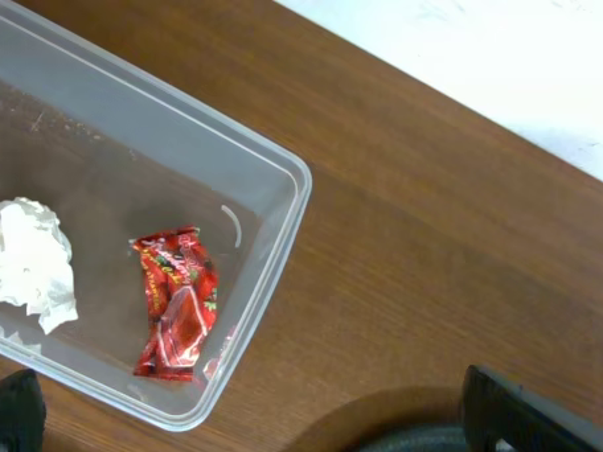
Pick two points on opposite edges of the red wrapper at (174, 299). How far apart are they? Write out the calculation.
Actual size: about 10.9 cm
Opposite edges: (174, 230), (176, 380)
Size in pixels = sqrt((176 - 174)^2 + (380 - 230)^2) = 150 px
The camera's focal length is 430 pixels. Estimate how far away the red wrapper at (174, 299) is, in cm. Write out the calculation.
Distance = focal length * actual size / size in pixels = 430 * 10.9 / 150 = 31.2 cm
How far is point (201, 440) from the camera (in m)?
0.323
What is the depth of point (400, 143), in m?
0.429
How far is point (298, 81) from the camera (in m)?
0.424
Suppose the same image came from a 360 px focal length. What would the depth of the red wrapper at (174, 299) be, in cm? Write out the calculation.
Distance = focal length * actual size / size in pixels = 360 * 10.9 / 150 = 26.2 cm
